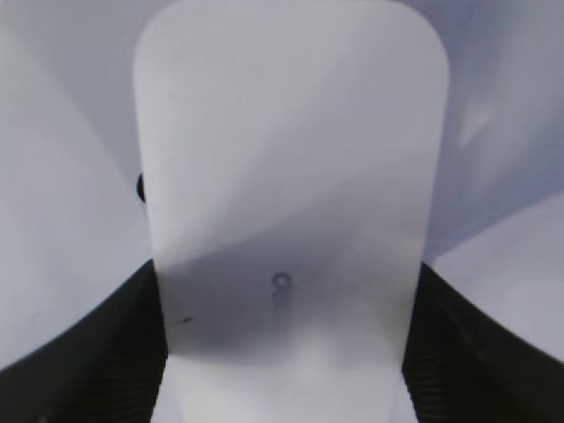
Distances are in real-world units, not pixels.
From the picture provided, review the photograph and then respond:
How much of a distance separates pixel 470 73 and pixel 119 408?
0.359 ft

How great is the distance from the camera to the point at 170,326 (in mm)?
112

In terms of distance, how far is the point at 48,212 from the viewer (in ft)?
0.490

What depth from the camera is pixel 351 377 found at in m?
0.115

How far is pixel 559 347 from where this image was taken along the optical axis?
15.7cm

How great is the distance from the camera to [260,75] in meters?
0.084

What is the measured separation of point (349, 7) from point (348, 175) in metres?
0.032

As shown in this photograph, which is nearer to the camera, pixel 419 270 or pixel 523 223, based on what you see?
pixel 419 270

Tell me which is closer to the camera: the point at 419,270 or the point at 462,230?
the point at 419,270

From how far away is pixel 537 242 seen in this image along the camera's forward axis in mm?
136

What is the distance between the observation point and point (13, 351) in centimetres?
18.8

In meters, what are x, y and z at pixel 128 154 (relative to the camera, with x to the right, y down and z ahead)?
(-0.046, -0.017, 0.134)

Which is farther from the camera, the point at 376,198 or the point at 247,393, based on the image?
the point at 247,393

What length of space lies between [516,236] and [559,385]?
78mm

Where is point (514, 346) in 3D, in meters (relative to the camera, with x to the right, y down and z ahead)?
(0.040, 0.023, 0.078)

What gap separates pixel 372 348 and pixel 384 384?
0.042ft

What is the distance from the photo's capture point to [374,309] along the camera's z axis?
0.106 meters

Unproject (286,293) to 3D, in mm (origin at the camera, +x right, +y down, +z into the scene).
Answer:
(1, 19, 104)

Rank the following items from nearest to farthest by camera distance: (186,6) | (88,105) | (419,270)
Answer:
(186,6)
(419,270)
(88,105)

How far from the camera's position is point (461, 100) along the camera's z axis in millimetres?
116

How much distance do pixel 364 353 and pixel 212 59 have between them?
7.7cm

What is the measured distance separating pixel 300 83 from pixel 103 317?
6.0 cm

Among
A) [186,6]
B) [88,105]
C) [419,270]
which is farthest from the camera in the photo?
[88,105]
